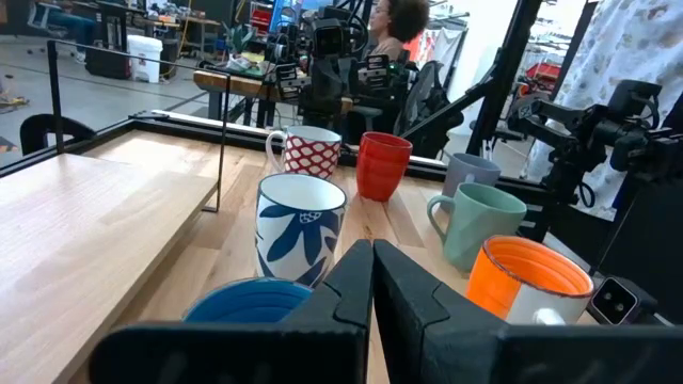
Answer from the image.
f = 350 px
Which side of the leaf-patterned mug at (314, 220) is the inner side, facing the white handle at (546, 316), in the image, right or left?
Right.

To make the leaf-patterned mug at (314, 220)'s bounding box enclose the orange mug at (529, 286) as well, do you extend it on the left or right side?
Right.

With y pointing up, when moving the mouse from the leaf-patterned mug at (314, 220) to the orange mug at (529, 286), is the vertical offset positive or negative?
Negative.

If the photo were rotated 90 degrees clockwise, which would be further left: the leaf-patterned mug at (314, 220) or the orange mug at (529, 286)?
The orange mug.

